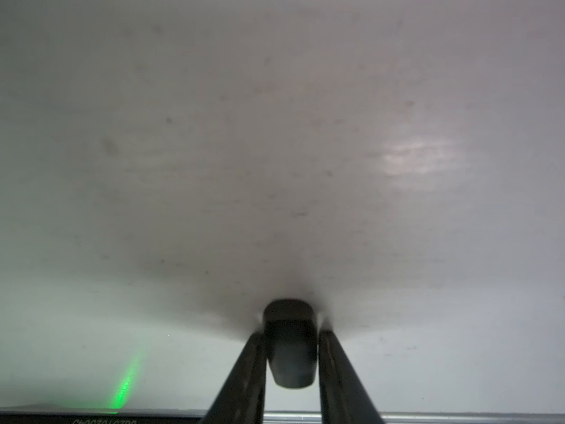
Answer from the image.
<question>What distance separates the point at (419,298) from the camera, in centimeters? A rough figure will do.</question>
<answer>8cm</answer>
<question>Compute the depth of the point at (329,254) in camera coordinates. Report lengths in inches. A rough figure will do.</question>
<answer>3in</answer>
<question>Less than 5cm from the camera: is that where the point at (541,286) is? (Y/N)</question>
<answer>N</answer>
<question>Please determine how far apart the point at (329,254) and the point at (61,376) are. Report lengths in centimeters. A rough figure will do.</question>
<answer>16cm</answer>
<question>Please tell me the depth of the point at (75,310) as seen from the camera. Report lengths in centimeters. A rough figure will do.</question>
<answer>9cm</answer>
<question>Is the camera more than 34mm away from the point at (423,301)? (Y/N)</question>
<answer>Y</answer>
